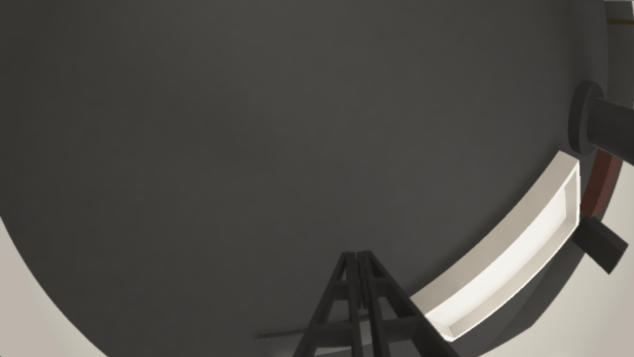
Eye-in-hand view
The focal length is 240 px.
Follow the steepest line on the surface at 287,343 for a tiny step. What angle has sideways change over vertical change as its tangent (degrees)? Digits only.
89
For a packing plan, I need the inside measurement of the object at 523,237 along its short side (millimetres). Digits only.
124
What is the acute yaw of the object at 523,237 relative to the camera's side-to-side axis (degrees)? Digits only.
46
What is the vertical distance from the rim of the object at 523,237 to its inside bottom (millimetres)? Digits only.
22
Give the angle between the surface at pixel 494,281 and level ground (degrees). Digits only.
0
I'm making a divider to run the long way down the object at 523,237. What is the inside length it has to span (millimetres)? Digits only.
236
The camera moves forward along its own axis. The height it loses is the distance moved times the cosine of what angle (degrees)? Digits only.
25
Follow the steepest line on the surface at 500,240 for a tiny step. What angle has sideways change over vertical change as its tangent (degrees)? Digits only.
0
